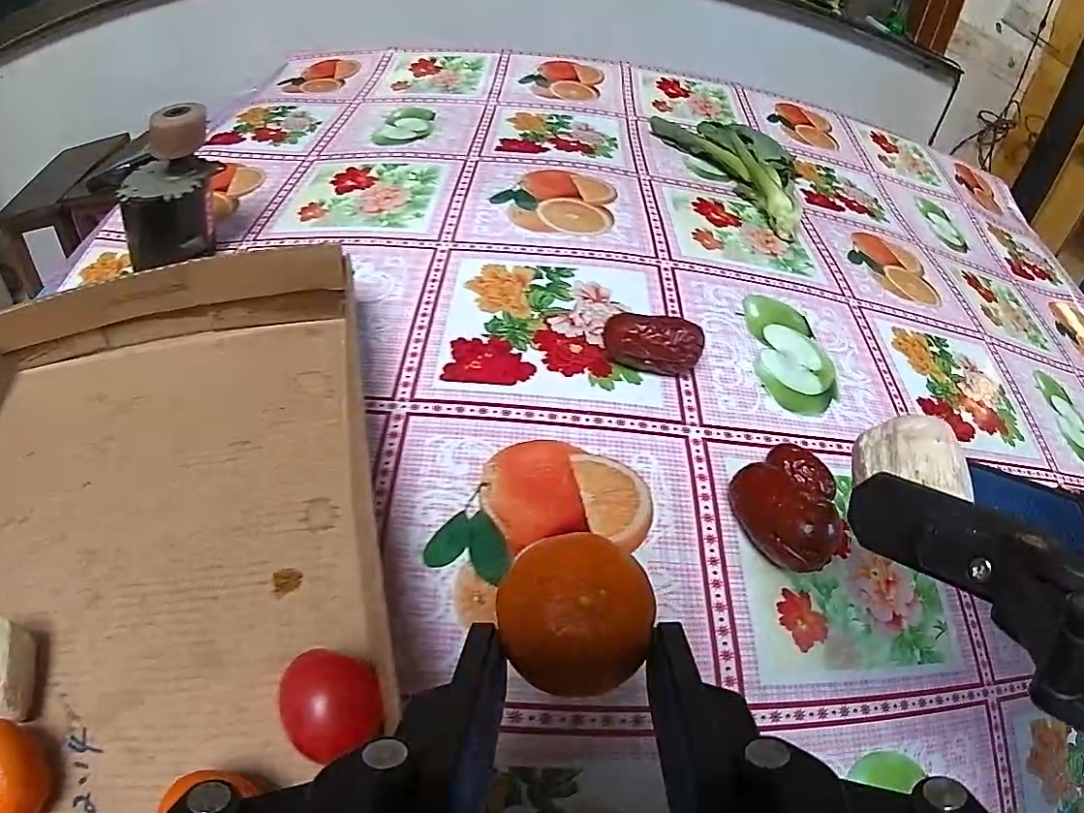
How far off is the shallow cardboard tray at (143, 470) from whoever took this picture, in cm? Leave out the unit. 19.2
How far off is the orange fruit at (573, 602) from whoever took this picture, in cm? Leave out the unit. 11.1
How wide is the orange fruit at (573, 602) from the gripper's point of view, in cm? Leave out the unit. 3.2
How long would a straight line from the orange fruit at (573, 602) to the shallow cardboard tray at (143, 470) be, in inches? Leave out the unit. 7.5
